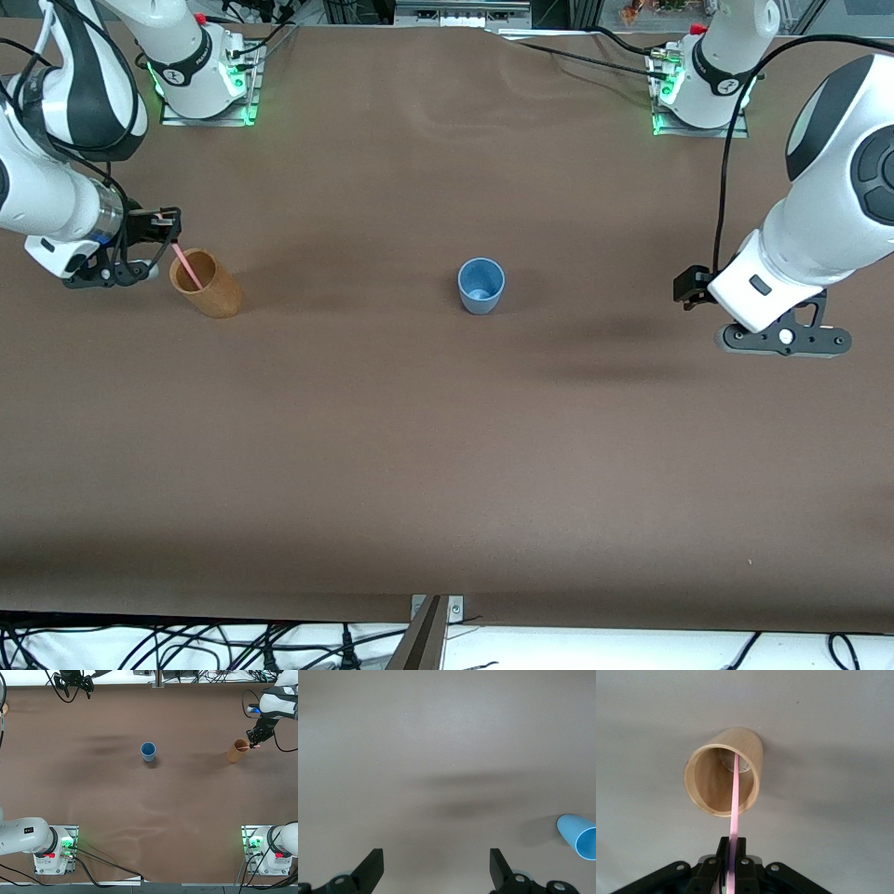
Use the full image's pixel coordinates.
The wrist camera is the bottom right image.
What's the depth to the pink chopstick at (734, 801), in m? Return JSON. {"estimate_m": 0.188}
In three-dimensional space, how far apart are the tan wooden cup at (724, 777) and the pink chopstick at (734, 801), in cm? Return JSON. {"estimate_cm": 11.3}
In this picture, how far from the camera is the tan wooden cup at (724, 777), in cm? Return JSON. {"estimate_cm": 29.5}
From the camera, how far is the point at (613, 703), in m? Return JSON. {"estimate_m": 0.287}
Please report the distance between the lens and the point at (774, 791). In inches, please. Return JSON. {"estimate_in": 12.7}
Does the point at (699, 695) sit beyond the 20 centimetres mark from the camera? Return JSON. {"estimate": true}
